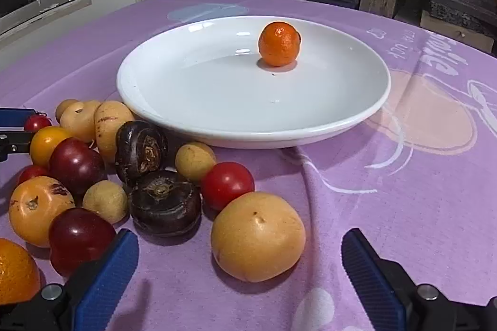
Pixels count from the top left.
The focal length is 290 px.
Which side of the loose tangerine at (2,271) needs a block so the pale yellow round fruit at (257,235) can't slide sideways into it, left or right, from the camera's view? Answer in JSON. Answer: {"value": "right"}
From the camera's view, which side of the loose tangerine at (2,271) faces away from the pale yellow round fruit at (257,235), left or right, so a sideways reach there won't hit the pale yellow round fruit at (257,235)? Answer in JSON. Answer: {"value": "left"}
